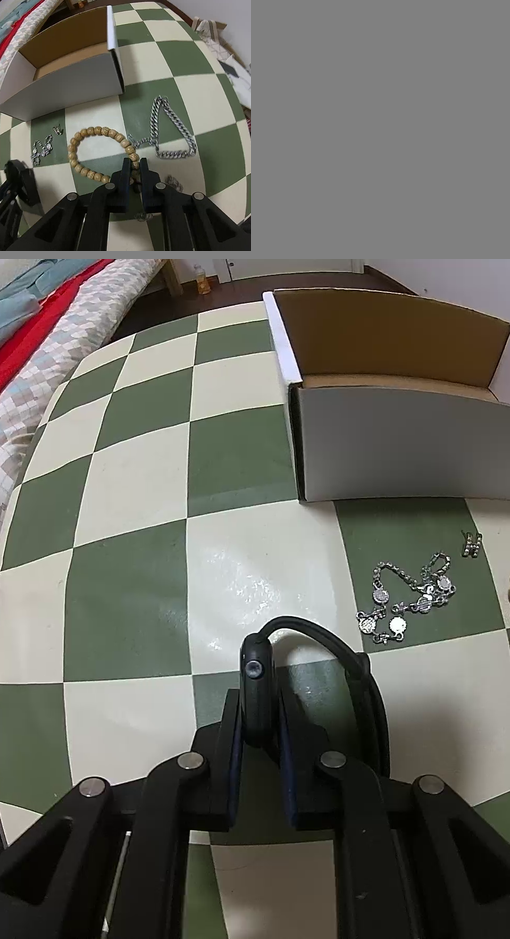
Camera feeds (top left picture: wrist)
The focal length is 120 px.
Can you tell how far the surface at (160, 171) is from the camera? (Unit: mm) 123 mm
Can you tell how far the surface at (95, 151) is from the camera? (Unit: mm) 138 mm
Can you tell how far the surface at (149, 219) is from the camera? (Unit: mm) 110 mm
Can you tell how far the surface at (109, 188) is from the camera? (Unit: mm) 70 mm
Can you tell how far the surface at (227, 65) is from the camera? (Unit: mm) 405 mm
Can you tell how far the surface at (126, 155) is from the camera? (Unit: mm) 132 mm
